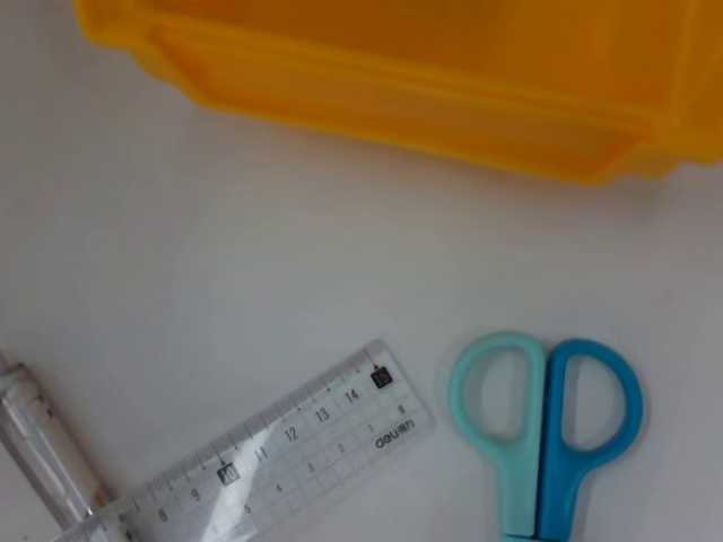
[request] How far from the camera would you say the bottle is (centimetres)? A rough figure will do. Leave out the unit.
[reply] Not in this picture
[request] pen visible? Write 1 for yes and 0 for no.
[reply] 1
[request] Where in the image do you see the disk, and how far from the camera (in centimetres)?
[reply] Can't see any disk
